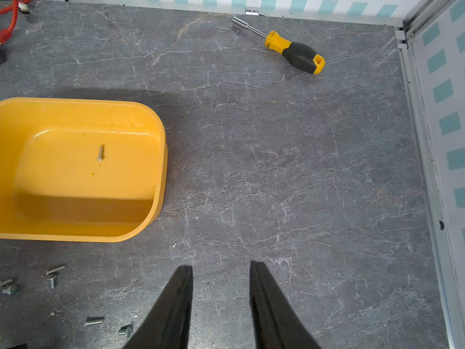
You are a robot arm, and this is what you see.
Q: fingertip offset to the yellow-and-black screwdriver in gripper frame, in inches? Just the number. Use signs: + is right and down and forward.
(5, -4, 13)
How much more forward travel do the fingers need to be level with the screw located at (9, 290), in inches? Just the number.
4
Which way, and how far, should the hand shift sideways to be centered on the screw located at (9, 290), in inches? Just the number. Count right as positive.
-11
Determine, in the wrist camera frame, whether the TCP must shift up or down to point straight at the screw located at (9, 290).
down
